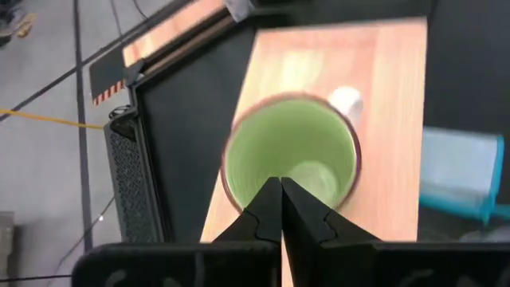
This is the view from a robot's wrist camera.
> Can you tell me the distance from the gripper's fingers to the green mug in centimetres? Just the number.
11.0
